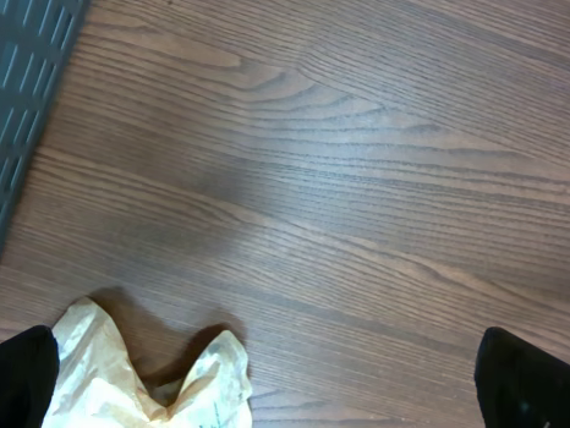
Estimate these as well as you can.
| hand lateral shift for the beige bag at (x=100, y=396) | 12.7 cm to the left |
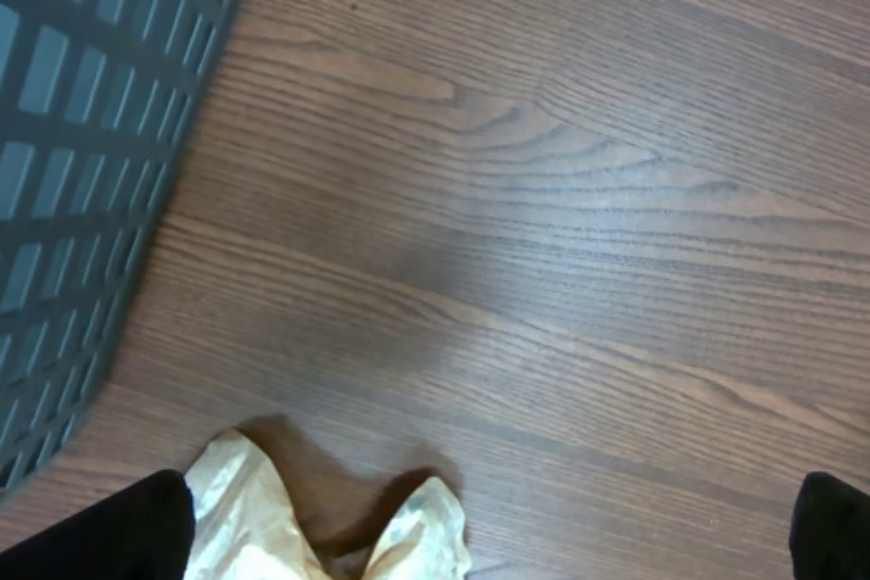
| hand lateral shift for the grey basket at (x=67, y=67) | 13.6 cm to the left |
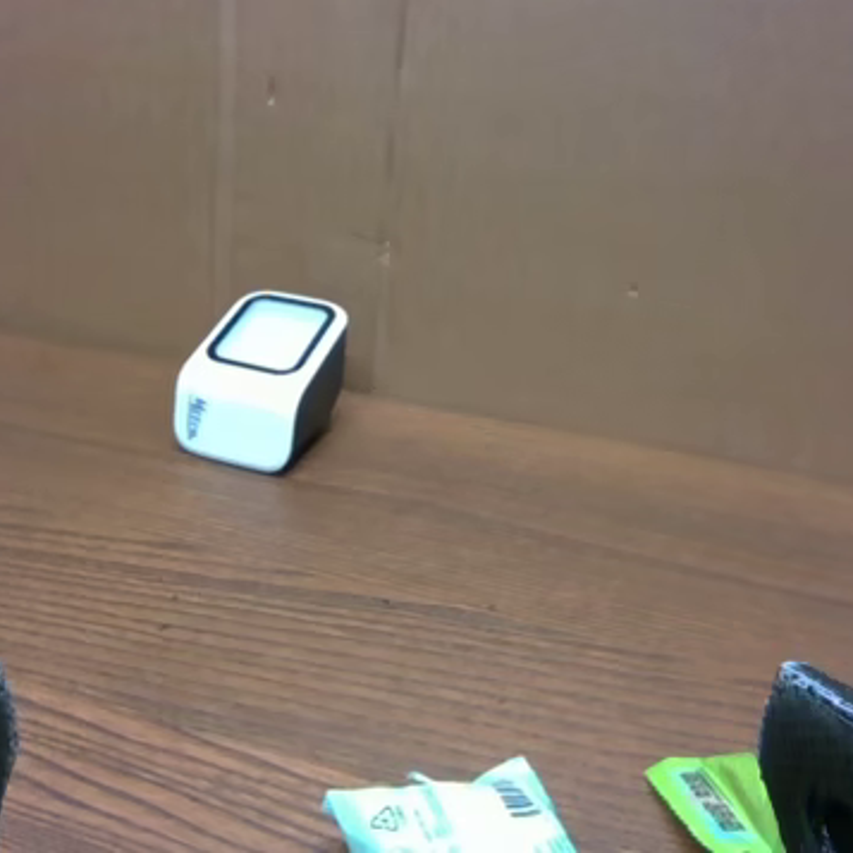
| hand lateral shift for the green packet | 12.9 cm to the right |
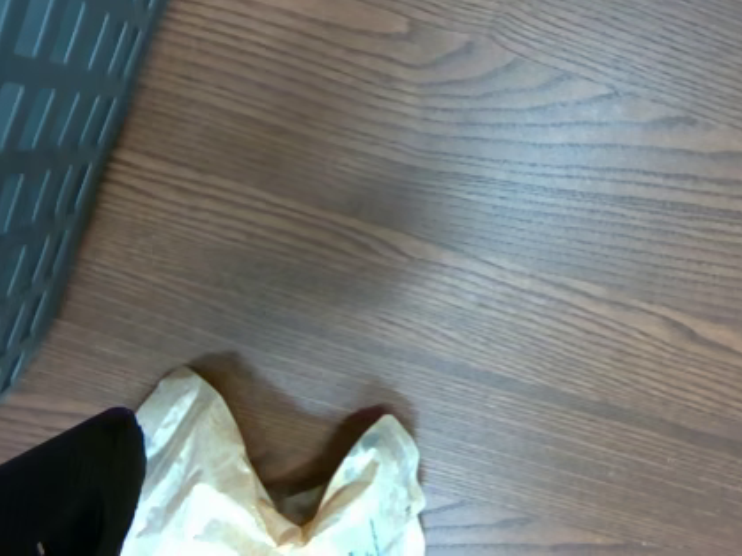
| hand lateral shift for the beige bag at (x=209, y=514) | 12.5 cm to the left |
